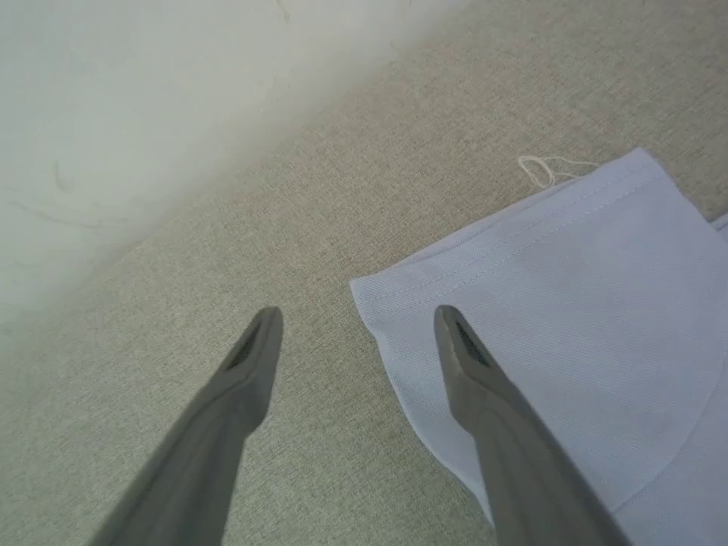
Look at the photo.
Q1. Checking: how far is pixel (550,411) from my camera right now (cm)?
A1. 15.3 cm or so.

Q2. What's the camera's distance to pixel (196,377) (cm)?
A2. The camera is 20.5 cm from pixel (196,377).

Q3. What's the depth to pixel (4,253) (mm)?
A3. It's about 320 mm away.

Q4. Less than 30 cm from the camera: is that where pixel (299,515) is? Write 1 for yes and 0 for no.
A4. 1

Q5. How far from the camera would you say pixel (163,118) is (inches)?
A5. That's 11.9 in.

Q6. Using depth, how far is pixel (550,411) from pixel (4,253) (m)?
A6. Around 0.429 m.

